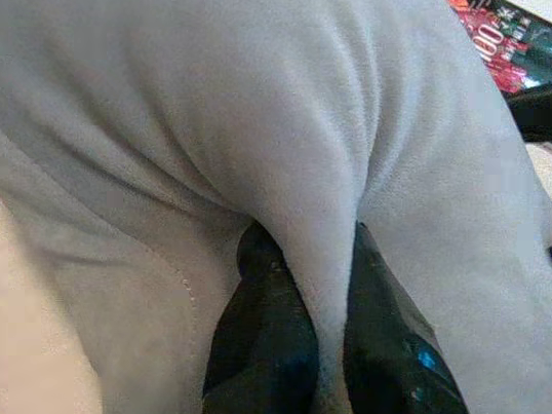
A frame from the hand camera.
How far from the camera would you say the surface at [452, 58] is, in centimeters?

11.1 centimeters

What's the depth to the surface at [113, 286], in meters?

0.130 meters

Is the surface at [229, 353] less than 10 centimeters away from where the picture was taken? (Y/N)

Y

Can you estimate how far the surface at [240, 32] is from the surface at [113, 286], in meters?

0.089 meters

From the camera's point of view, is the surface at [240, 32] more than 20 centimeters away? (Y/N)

N

